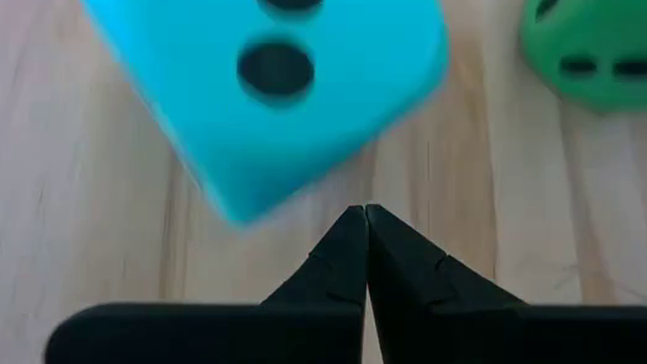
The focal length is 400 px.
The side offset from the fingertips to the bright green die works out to 10.7 cm to the right.
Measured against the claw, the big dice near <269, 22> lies left.
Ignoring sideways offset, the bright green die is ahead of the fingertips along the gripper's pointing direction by 7.1 cm.
